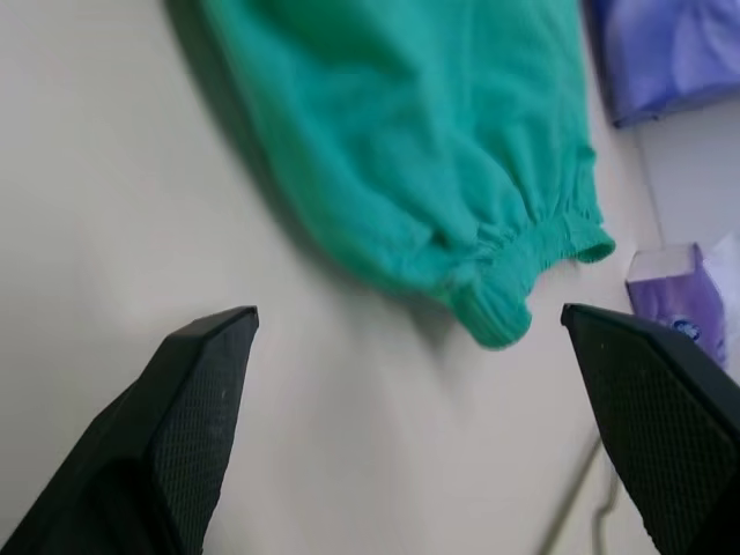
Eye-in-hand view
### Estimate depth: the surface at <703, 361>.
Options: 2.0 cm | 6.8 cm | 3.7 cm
6.8 cm

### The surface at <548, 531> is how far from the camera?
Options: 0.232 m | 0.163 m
0.232 m

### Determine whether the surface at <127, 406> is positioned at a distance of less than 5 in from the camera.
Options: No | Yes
Yes

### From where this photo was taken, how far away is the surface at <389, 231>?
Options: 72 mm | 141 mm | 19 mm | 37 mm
141 mm

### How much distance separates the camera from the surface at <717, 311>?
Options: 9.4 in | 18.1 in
18.1 in

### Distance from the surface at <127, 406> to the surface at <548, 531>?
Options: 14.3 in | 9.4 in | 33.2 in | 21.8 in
9.4 in

